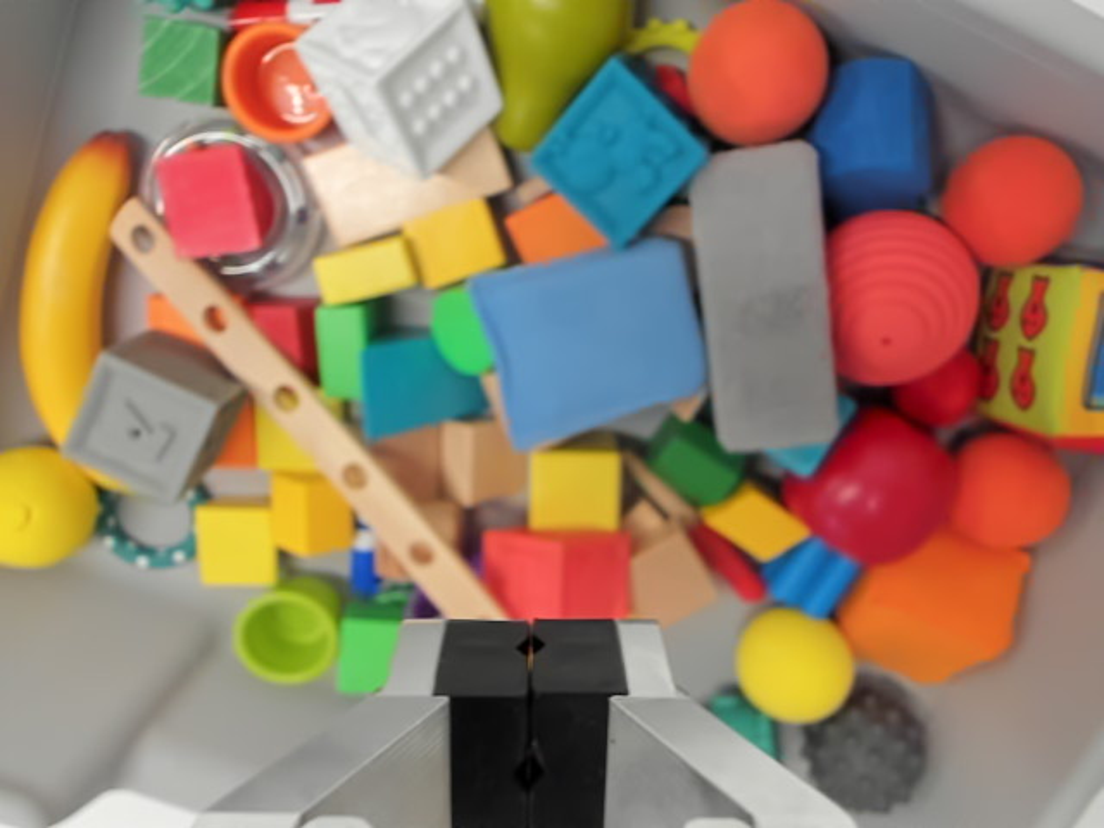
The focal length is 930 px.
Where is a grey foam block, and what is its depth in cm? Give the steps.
Position in the image: (756, 197)
Endpoints: (750, 149), (779, 448)
Size in the image = sqrt((779 - 750)**2 + (448 - 149)**2) = 300 px
Actual size ~ 12.1 cm
Distance = focal length * actual size / size in the image = 930 * 12.1 / 300 = 37.5 cm
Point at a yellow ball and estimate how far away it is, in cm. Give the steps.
Position in the image: (796, 664)
Endpoints: (736, 648), (851, 686)
Size in the image = sqrt((851 - 736)**2 + (686 - 648)**2) = 121 px
Actual size ~ 5.8 cm
Distance = focal length * actual size / size in the image = 930 * 5.8 / 121 = 44.6 cm
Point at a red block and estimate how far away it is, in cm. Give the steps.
Position in the image: (554, 577)
Endpoints: (485, 575), (628, 575)
Size in the image = 628 - 485 = 143 px
Actual size ~ 6.8 cm
Distance = focal length * actual size / size in the image = 930 * 6.8 / 143 = 44.2 cm
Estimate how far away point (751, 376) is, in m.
0.380
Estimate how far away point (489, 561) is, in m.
0.436
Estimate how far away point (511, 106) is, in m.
0.397
